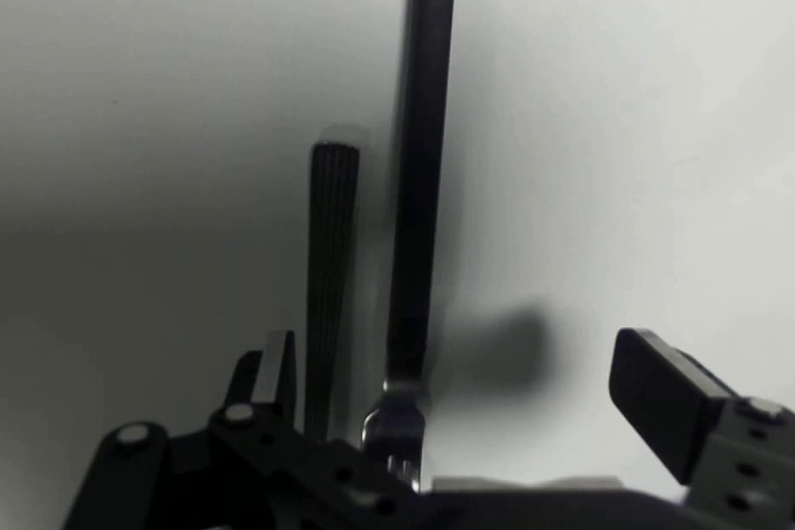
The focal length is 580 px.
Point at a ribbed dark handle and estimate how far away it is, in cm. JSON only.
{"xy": [333, 257], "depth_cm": 17.4}
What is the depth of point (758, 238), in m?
0.186
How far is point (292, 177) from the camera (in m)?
0.167
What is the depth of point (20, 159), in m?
0.158
